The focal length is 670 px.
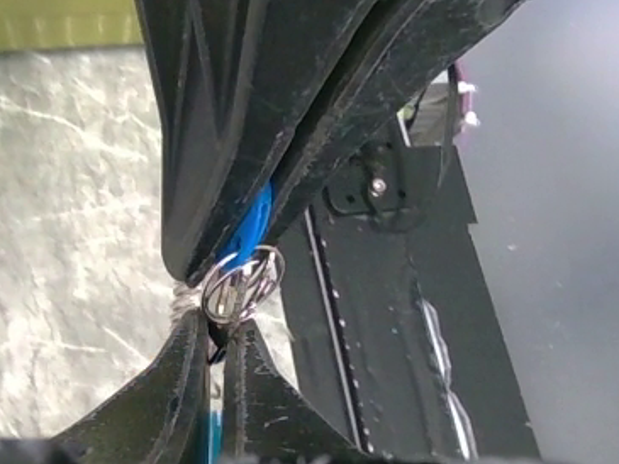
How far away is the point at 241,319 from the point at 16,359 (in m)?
0.307

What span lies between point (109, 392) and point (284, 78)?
1.131 ft

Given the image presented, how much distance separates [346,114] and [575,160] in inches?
19.69

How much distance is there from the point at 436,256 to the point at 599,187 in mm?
165

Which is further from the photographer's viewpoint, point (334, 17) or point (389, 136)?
point (389, 136)

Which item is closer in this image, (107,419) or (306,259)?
(107,419)

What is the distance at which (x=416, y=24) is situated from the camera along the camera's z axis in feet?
0.309

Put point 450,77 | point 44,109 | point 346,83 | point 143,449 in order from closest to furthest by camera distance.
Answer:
point 143,449 → point 346,83 → point 44,109 → point 450,77

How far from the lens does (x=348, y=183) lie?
0.485 m

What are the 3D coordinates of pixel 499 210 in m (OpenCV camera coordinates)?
(0.143, -0.016, 0.519)

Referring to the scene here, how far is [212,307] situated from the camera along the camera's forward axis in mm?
135

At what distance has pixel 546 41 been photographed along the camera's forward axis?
60.2cm

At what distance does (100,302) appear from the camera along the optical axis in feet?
1.365

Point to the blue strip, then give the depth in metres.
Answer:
[255,217], 0.118 metres

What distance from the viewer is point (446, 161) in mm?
515

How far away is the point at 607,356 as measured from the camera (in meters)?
0.495

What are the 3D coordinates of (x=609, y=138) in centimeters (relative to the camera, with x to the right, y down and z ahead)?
(25.0, -7.8, 57.7)

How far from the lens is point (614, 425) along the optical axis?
1.558 ft
